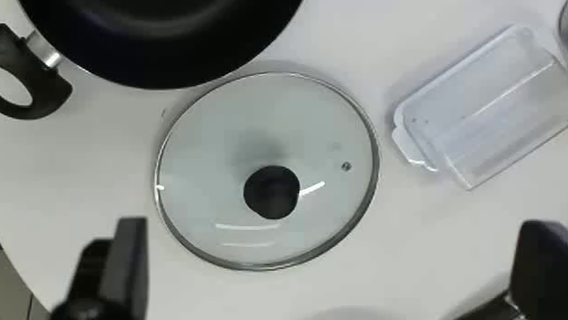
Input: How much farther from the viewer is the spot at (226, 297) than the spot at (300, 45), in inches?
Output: 5.0
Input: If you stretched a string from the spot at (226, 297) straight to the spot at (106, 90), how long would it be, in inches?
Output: 11.7
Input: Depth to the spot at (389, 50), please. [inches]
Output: 27.5
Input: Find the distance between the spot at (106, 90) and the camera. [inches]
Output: 26.0
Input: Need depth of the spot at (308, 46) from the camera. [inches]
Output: 26.7
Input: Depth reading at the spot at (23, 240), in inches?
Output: 28.3
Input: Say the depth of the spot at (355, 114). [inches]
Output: 28.2
